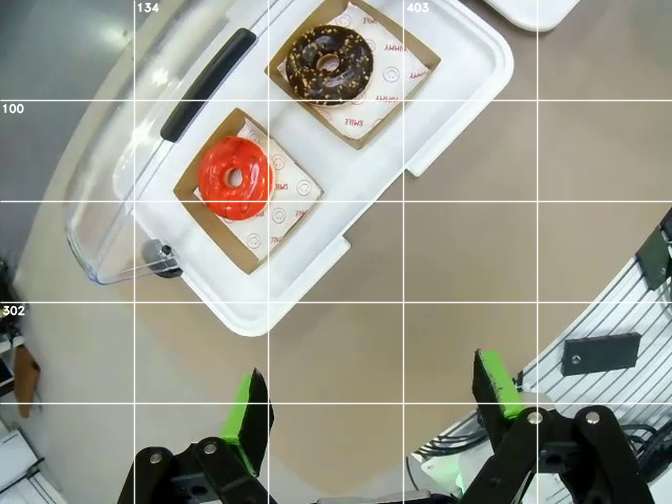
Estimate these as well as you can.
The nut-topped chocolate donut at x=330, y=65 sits 14.4 inches from the camera.
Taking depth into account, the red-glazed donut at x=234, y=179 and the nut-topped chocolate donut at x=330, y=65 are 6.4 inches apart.
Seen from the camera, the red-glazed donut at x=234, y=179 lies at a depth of 16.2 inches.
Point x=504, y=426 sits 3.7 inches from the camera.
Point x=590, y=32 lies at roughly 12.5 inches from the camera.
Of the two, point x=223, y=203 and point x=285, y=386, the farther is point x=285, y=386.
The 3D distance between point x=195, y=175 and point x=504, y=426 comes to 16.3 inches.
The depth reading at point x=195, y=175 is 16.5 inches.
